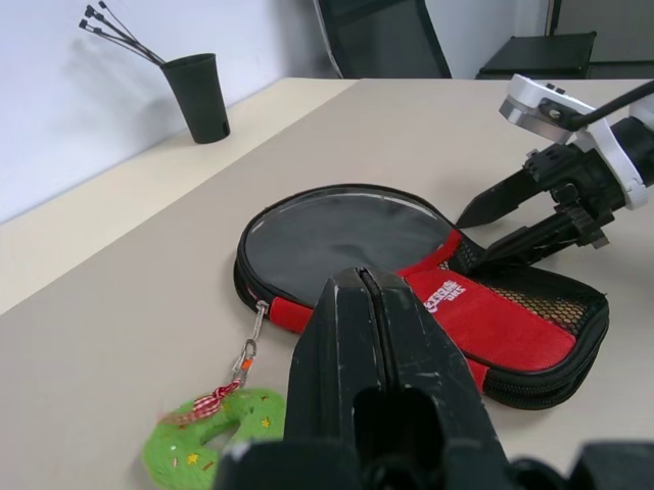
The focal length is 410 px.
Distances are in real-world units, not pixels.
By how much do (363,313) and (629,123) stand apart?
0.883 ft

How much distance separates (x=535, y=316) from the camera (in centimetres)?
24.0

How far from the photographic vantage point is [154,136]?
663 mm

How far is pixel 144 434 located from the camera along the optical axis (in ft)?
0.757

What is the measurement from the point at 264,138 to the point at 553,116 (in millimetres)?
432

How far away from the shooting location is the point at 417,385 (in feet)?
0.202

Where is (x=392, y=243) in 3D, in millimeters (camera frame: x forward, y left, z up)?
(335, -54, 2)

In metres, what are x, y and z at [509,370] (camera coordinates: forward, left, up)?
(0.215, -0.098, -0.067)

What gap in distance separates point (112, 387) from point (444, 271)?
0.780 feet

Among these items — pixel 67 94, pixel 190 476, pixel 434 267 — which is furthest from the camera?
pixel 67 94

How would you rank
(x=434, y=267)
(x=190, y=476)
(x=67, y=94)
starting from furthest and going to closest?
(x=67, y=94), (x=434, y=267), (x=190, y=476)

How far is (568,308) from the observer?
246 mm

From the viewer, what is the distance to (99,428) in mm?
239

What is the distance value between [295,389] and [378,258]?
0.255 metres

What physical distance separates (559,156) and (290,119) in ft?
1.560

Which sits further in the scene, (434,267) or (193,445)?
(434,267)

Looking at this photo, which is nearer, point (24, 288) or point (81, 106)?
point (24, 288)

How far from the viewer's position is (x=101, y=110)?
0.581 meters

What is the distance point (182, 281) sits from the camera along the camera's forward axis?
1.136ft

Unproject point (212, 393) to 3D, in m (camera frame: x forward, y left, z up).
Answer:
(0.243, 0.069, -0.090)

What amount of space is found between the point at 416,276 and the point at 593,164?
0.427 feet

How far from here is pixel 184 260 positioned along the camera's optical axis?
37.3cm

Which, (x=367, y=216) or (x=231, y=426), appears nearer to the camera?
(x=231, y=426)
